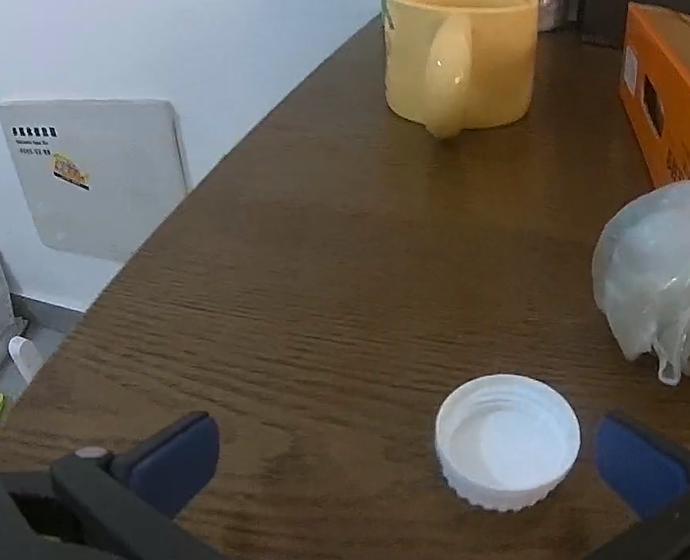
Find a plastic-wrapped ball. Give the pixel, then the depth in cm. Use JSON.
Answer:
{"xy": [684, 274], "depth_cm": 15.5}

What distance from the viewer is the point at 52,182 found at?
1.041 meters

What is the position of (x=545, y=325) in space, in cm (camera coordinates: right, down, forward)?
(7.5, 1.7, 21.5)

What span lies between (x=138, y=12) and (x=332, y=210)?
0.674m

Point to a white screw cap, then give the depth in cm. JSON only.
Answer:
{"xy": [506, 452], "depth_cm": 15.5}

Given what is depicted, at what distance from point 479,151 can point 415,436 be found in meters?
0.199

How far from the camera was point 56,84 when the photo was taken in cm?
90.1

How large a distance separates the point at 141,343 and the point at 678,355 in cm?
19.2

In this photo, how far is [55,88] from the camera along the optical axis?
0.907m

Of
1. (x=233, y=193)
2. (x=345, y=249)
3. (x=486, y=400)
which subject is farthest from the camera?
(x=233, y=193)

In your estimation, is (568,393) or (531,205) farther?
(531,205)

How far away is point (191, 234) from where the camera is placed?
11.05 inches

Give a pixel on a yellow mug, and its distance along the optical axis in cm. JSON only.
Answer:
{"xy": [459, 59], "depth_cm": 28.4}

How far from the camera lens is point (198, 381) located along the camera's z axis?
0.678 feet

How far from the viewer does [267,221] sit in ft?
0.928

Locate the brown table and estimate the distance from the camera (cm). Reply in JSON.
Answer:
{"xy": [334, 234], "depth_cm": 27.1}

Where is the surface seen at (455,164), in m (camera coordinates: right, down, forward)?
(0.060, -0.063, 0.316)

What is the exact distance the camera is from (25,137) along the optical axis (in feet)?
3.263

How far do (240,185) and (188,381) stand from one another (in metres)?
0.138

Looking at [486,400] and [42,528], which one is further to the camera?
[486,400]

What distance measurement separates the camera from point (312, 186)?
0.306 m
